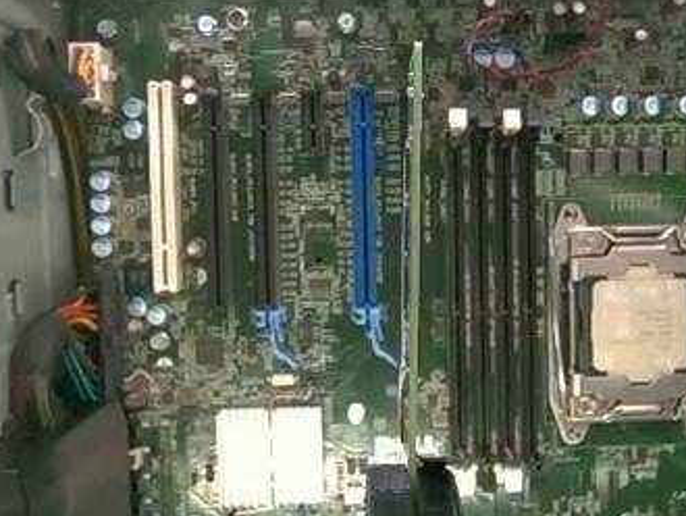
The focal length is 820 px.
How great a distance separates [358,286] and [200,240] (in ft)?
0.226

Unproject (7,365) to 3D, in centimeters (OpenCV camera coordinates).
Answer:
(-11.4, 3.6, 28.3)

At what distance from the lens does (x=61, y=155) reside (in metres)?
0.337

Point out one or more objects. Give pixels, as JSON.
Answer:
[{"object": "ram", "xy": [414, 227]}]

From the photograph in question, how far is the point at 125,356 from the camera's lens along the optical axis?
0.351m

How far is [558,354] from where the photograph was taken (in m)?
0.345

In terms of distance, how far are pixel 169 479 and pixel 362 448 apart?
0.274 feet

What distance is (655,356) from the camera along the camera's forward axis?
1.121 ft

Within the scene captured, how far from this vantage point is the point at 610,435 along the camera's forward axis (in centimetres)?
35.1

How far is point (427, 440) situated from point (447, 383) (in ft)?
0.085

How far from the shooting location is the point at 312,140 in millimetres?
338

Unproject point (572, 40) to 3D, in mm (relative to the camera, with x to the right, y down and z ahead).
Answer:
(97, -91, 338)

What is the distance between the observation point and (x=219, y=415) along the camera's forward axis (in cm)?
34.4

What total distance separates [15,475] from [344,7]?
218 millimetres

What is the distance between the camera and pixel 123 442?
0.325m
